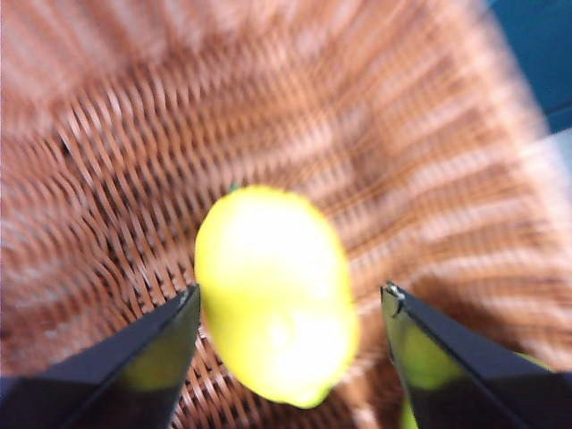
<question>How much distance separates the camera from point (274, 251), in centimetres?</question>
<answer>13.6 cm.</answer>
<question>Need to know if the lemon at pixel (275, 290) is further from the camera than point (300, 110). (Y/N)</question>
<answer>N</answer>
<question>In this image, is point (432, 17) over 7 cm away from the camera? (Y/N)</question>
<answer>Y</answer>
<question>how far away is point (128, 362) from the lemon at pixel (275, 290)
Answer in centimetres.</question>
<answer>~6.4 cm</answer>
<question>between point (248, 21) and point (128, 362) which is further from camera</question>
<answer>That's point (248, 21).</answer>
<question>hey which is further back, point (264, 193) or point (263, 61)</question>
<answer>Point (263, 61), it's more distant.</answer>
